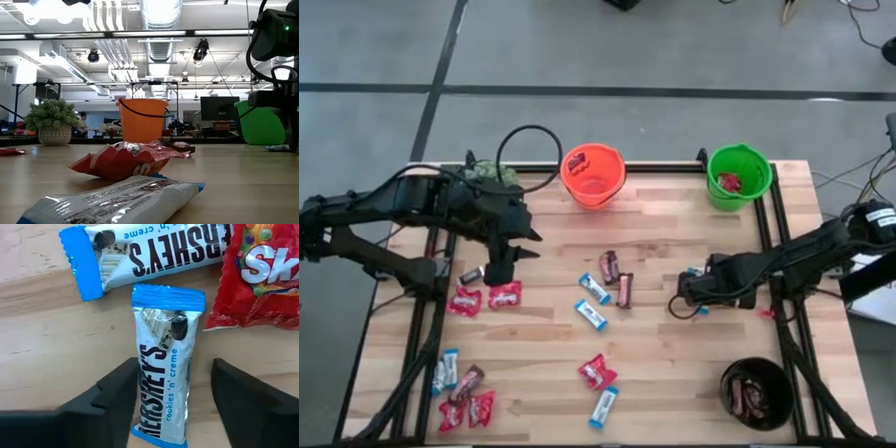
Depth order question: does the red candy bag at column 298, row 274 come after the blue-and-white candy bar at column 163, row 379 going away from the camera?
a: Yes b: No
b
Let me check the distance from the blue-and-white candy bar at column 163, row 379 to the red candy bag at column 298, row 274.
a: 2.7 inches b: 1.3 inches
a
Which of the surface at column 296, row 265 and the surface at column 144, row 364 is the camera farther from?
a: the surface at column 144, row 364 b: the surface at column 296, row 265
a
I'd like to know the distance between the surface at column 7, row 322 and the surface at column 144, row 364.
a: 3.3 inches b: 2.1 inches
a
The surface at column 288, row 331 is how far from the camera?
a: 3.8 inches b: 5.7 inches
a
I'd like the distance from the camera to the surface at column 90, row 349.
a: 2.4 inches b: 0.7 inches c: 1.3 inches d: 4.5 inches
d
